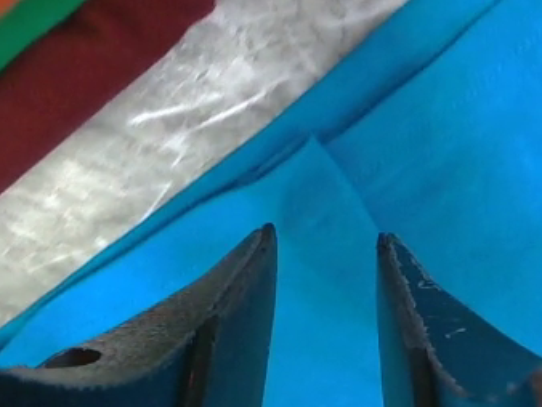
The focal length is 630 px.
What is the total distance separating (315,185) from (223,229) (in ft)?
0.10

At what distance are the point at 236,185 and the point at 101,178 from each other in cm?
3.5

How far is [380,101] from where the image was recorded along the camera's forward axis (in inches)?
6.22

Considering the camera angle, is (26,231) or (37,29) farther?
(26,231)

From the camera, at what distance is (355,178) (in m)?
0.17

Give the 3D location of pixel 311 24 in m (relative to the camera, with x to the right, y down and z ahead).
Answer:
(0.010, -0.043, 0.150)

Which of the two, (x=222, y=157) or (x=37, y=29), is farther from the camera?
(x=222, y=157)

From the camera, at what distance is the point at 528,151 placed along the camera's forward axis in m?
0.16

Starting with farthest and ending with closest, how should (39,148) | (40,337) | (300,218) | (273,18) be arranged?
(40,337)
(300,218)
(273,18)
(39,148)

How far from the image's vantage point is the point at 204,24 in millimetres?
151

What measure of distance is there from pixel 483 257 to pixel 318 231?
50mm

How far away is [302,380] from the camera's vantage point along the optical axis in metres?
0.21

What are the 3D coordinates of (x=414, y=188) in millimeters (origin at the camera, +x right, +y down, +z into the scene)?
(40, -4, 171)

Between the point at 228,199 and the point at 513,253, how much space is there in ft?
0.28

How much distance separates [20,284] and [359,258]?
9.8 centimetres

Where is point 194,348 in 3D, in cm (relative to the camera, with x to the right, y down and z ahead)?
(-0.9, 1.8, 8.3)

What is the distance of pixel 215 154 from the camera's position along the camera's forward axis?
0.553ft

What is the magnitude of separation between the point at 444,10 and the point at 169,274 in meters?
0.10

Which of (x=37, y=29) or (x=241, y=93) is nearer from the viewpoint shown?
(x=37, y=29)

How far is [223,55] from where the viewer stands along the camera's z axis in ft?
0.51

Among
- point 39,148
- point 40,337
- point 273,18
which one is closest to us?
point 39,148

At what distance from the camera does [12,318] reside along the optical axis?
7.76 inches

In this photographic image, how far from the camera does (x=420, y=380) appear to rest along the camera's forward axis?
6.8 centimetres
